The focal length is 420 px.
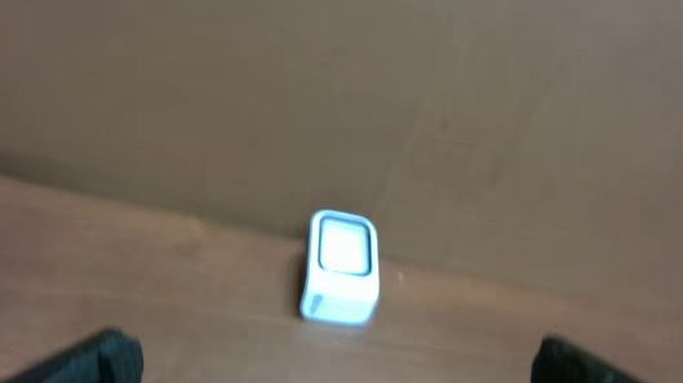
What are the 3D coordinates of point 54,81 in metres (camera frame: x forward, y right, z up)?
(0.511, -0.355, 0.136)

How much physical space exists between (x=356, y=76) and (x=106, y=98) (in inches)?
12.41

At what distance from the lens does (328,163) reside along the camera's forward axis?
0.573 metres

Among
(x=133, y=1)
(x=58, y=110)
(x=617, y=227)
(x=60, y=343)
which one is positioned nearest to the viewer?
(x=60, y=343)

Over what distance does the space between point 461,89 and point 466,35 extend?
63 mm

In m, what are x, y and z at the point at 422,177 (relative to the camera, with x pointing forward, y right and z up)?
(0.586, 0.112, 0.019)

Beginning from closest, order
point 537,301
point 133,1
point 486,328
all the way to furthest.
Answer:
point 133,1 < point 486,328 < point 537,301

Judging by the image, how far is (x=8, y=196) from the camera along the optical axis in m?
0.535

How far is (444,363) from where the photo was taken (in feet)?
1.717

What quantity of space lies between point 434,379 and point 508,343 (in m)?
0.150

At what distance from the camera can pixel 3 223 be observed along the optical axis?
498 mm

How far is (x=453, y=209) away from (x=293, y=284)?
0.839 feet

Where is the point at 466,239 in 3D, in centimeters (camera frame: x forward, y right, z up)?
(64.9, 19.3, -7.4)

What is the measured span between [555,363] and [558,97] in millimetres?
515

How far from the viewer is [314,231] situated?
0.528 meters

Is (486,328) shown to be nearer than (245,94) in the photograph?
No

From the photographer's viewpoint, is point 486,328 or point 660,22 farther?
point 486,328

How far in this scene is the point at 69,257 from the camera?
19.13 inches

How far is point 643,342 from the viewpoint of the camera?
2.223 ft

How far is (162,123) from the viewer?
1.776ft

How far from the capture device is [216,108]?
0.530m

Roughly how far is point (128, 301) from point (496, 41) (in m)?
0.511

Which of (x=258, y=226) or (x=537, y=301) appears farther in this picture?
(x=537, y=301)
